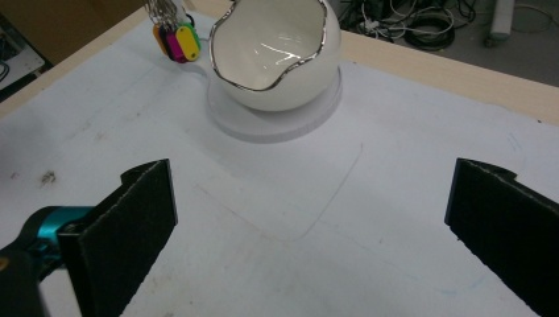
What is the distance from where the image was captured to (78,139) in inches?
14.51

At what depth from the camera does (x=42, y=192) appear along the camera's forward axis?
329mm

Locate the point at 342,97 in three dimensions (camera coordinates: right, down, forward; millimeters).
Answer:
(73, -71, 336)

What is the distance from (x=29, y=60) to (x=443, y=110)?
7.083ft

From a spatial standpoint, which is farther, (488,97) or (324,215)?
(488,97)

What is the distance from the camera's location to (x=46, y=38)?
59.14 inches

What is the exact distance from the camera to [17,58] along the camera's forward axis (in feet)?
5.473

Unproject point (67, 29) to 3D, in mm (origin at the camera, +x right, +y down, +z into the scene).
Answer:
(-1151, -698, 1547)

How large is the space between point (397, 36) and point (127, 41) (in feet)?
4.080

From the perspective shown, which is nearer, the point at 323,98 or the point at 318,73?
the point at 318,73

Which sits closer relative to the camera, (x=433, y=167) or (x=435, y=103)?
(x=433, y=167)

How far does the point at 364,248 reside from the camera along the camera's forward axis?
239 mm

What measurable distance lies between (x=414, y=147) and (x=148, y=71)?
1.239 feet

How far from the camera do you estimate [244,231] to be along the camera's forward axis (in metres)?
0.264

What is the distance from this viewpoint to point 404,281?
221 mm

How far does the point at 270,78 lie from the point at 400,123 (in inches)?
6.16

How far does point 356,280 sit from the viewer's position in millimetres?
227

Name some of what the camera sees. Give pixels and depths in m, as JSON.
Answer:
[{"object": "bowl", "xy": [277, 56], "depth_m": 0.340}]
